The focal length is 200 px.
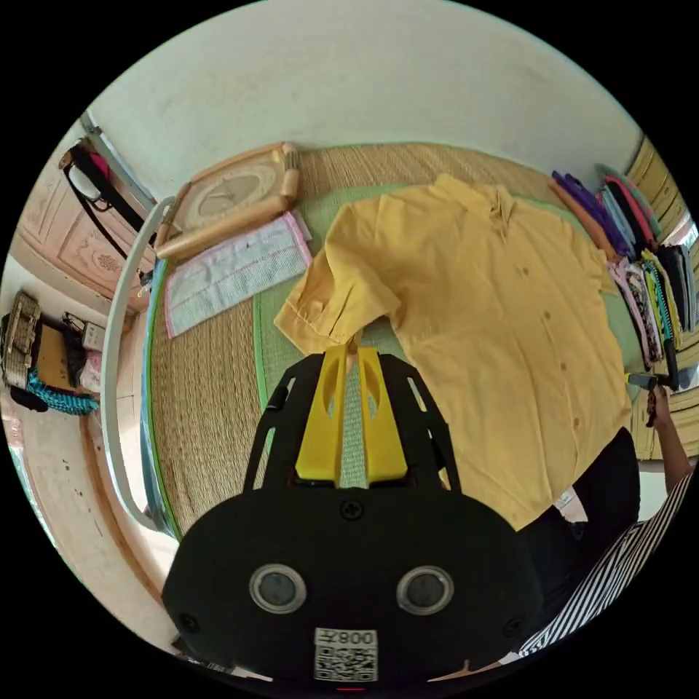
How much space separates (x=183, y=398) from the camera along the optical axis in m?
0.344

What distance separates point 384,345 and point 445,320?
0.119 metres

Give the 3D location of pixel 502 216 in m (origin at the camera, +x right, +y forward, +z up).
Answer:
(0.399, 0.376, 0.368)

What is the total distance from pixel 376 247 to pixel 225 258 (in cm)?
35.0

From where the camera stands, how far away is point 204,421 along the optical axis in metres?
0.337

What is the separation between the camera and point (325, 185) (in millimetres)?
453

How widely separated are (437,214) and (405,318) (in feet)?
0.972

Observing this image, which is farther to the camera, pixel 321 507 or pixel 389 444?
pixel 389 444

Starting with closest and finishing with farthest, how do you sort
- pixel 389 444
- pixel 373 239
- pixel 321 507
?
pixel 321 507 < pixel 389 444 < pixel 373 239

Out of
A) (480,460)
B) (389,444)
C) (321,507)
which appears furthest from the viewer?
(480,460)

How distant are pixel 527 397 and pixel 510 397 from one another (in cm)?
4.5

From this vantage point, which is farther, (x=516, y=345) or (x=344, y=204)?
(x=344, y=204)

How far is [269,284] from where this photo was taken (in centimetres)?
38.4

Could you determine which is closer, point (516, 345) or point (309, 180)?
point (516, 345)

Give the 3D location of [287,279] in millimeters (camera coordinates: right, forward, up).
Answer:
(-132, 388, 153)

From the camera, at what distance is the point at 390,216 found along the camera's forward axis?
0.398m

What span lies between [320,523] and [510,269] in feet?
1.769

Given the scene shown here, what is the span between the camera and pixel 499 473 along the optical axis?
0.272 m

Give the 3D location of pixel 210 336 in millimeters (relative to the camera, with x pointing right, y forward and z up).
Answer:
(-300, 373, 40)

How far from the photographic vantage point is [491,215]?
0.377 metres

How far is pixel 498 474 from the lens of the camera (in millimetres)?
272

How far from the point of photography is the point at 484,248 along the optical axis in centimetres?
36.8

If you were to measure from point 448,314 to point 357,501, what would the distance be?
0.358m
